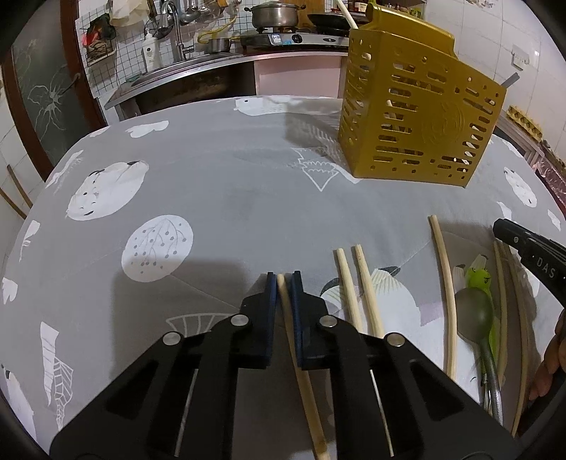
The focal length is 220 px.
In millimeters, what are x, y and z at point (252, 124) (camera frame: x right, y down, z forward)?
(-36, -119, 238)

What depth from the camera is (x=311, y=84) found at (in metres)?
0.974

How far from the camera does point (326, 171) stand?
0.186 metres

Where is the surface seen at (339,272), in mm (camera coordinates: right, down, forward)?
(35, 29, 129)

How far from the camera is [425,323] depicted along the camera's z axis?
0.104 m

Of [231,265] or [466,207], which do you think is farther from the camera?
[466,207]

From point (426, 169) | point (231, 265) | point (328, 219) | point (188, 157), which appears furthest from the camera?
point (188, 157)

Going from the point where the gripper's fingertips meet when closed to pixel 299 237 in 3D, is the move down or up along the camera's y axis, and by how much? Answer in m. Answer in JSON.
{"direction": "up", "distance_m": 0.027}

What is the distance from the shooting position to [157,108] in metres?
0.706

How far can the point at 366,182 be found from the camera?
7.07 inches

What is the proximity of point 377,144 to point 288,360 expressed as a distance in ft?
0.550

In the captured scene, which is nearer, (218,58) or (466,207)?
(466,207)

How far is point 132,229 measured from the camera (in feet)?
0.484

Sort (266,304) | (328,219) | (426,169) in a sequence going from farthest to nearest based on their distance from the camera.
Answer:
(426,169), (328,219), (266,304)

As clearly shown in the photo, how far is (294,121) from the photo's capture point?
0.796ft

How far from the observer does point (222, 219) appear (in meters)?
0.154

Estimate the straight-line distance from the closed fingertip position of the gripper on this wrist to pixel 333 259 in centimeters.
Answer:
3.5

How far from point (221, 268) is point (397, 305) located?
0.111 m

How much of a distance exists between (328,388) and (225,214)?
0.131 m

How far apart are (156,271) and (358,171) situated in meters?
0.178

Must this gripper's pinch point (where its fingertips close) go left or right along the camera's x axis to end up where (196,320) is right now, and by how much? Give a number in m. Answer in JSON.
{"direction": "left", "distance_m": 0.049}

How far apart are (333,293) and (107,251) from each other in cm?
17.2

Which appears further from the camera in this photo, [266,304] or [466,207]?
[466,207]

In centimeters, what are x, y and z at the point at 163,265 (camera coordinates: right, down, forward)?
(-8.0, 2.7, 13.0)

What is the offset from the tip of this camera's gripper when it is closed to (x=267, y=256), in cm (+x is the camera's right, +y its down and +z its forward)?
(-0.9, -1.5, 0.5)

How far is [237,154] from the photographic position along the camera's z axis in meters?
0.202

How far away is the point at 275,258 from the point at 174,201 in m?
0.099
